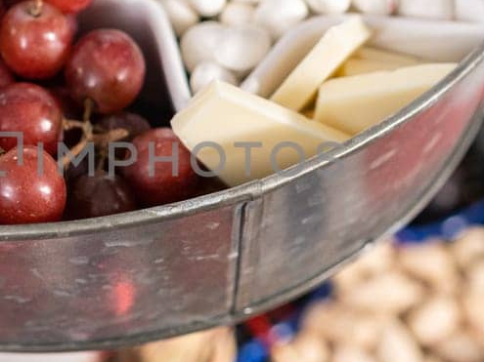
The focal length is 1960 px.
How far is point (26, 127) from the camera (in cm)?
49.4
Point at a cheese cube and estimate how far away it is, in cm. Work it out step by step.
Pixel: (247, 135)
Edges: (172, 123), (341, 142)
Span in pixels = sqrt((341 - 172)^2 + (142 - 123)^2) = 170 px
Real span ≈ 4.3 cm
Distance = focal length * real span / span in pixels = 1960 * 4.3 / 170 = 49.6 cm
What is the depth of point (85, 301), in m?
0.50
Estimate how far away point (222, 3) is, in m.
0.54
